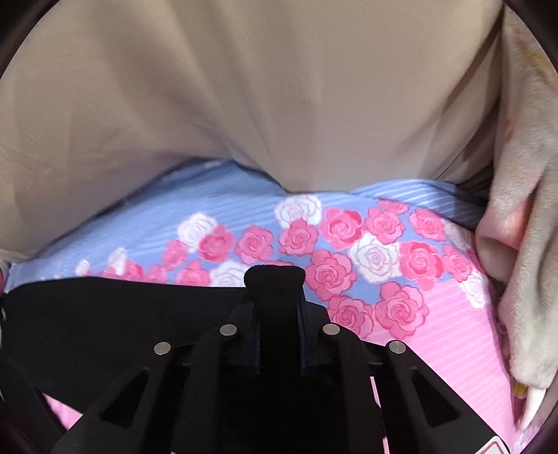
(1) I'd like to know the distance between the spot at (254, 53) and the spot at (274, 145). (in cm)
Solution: 7.5 centimetres
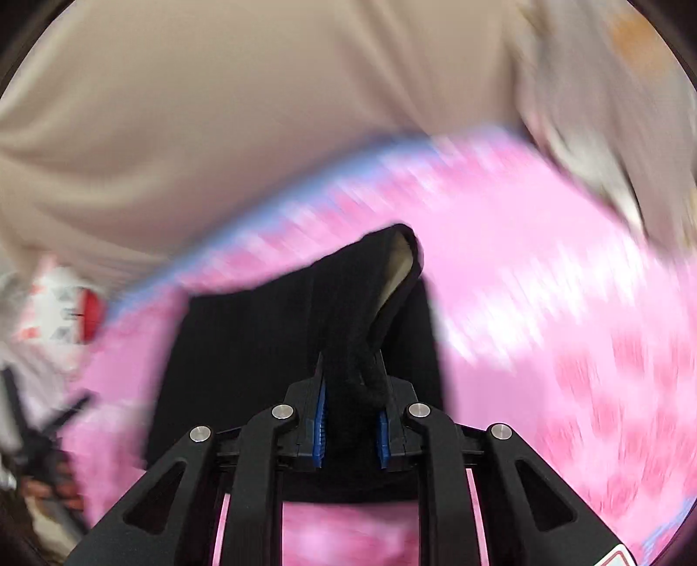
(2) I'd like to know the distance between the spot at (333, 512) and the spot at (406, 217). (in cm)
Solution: 30.4 centimetres
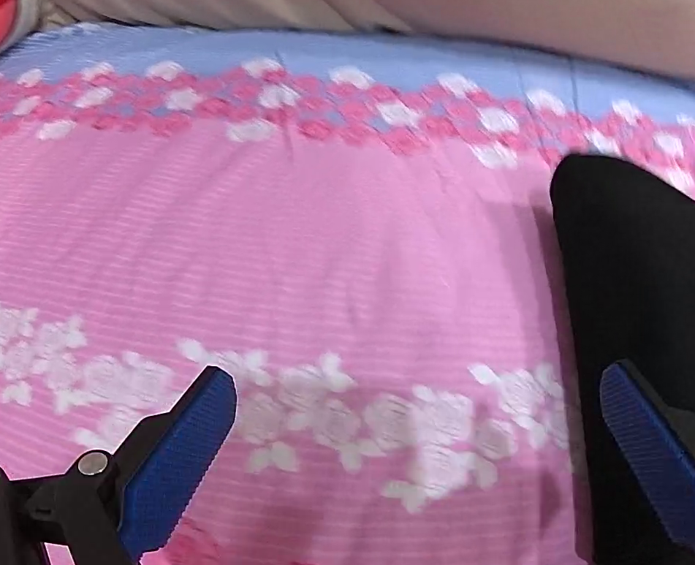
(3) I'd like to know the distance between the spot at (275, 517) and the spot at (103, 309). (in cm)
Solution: 14.3 centimetres
